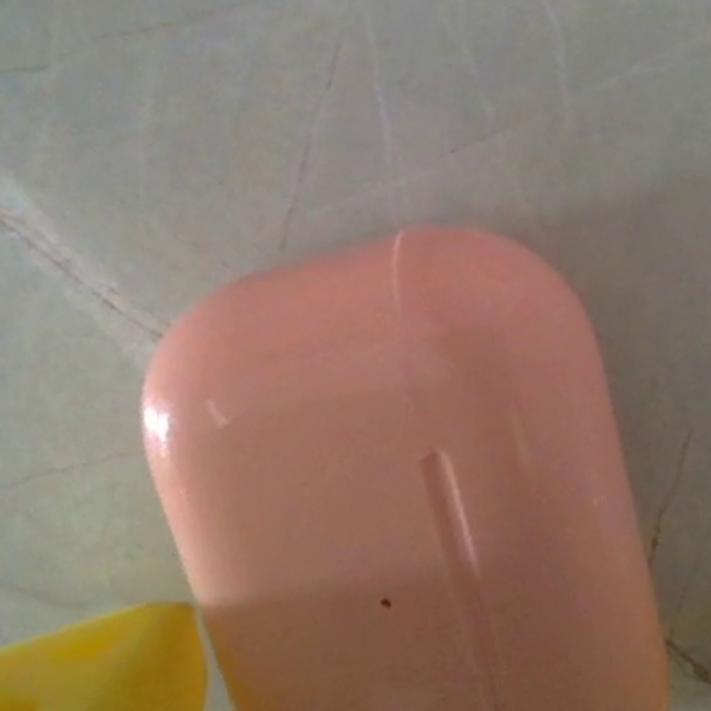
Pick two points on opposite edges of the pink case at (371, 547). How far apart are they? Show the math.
Real size ≈ 4.2 cm
Endpoints: (193, 588), (626, 490)
Size in pixels = √((626 − 193)² + (588 − 490)²) = 444 px
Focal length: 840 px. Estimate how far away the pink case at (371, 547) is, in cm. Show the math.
Depth = focal length × real size ÷ size in pixels = 840 × 4.2 ÷ 444 = 7.9 cm
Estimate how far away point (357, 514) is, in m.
0.074
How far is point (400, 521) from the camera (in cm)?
7.3
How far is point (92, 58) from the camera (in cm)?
8.8
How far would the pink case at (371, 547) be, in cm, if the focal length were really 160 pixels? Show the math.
Depth = focal length × real size ÷ size in pixels = 160 × 4.2 ÷ 444 = 1.5 cm
